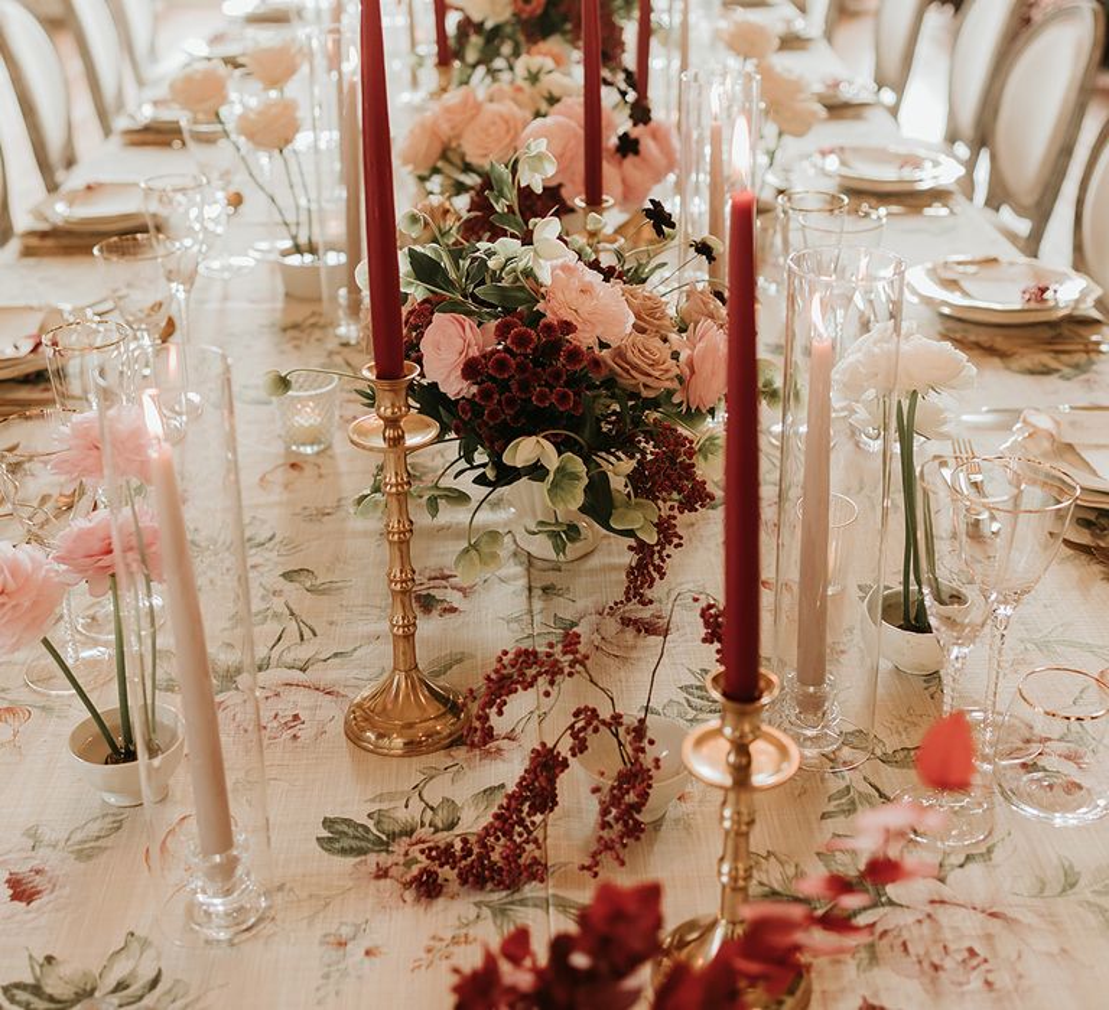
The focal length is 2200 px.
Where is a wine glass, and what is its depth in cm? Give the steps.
Pixel: (953, 634)
Edge pixels: (942, 458), (959, 847)
Apparent size = √((959 - 942)² + (847 - 458)²) = 389 px
Real size ≈ 21.0 cm
Depth = focal length · real size / apparent size = 2200 · 21.0 / 389 = 118.8 cm
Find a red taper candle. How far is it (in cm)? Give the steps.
Pixel: (741, 462)
Edge pixels: (741, 700), (745, 189)
Apparent size = √((745 - 741)² + (700 - 189)²) = 511 px
Real size ≈ 21.8 cm
Depth = focal length · real size / apparent size = 2200 · 21.8 / 511 = 93.9 cm
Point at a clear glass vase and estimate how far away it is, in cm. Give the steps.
Pixel: (835, 494)
Edge pixels: (822, 766), (848, 247)
Apparent size = √((848 - 822)² + (766 - 247)²) = 520 px
Real size ≈ 28.2 cm
Depth = focal length · real size / apparent size = 2200 · 28.2 / 520 = 119.3 cm
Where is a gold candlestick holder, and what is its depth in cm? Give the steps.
Pixel: (405, 686)
Edge pixels: (405, 365), (407, 755)
Apparent size = √((407 - 405)² + (755 - 365)²) = 390 px
Real size ≈ 21.5 cm
Depth = focal length · real size / apparent size = 2200 · 21.5 / 390 = 121.3 cm
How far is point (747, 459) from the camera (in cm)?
93.7
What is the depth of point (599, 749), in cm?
117.4
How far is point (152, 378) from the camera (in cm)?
105.4
